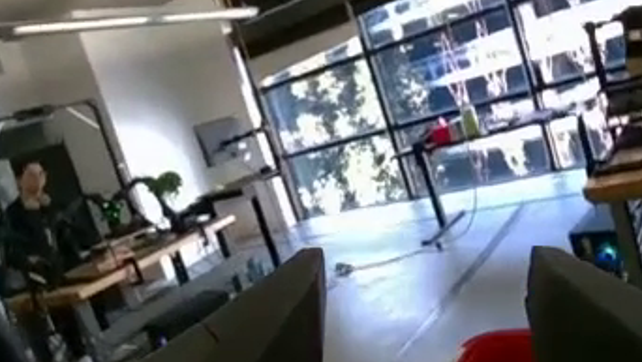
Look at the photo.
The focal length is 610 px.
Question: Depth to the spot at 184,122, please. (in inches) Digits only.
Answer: 209

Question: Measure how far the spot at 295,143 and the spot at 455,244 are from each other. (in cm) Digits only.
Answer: 211

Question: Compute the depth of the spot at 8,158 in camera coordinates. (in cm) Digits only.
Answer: 394

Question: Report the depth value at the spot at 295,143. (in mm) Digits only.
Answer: 6028

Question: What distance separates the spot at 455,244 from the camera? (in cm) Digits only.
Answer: 456

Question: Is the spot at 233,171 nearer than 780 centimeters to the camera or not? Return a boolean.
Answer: True

